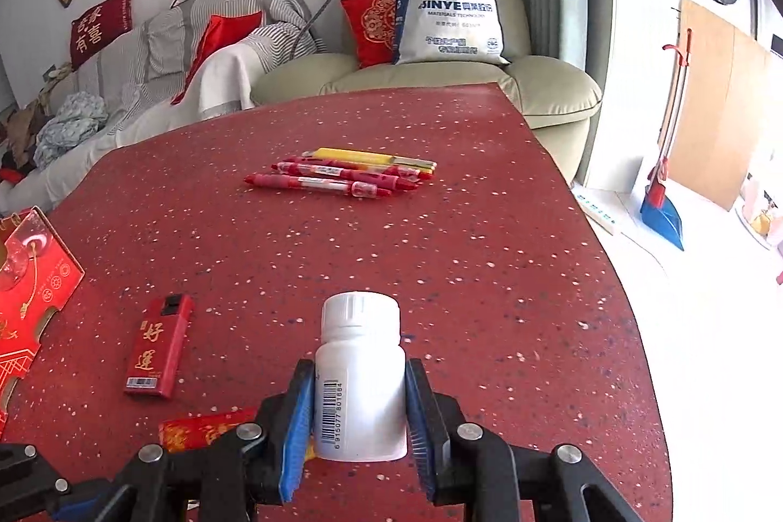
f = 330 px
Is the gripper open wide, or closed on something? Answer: Closed on a white bottle
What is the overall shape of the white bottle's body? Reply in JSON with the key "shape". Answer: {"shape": "cylindrical"}
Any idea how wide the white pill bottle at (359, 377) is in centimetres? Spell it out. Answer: Three centimetres.
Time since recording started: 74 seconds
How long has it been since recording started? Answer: 74 seconds
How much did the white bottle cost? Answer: Can't tell from the photo
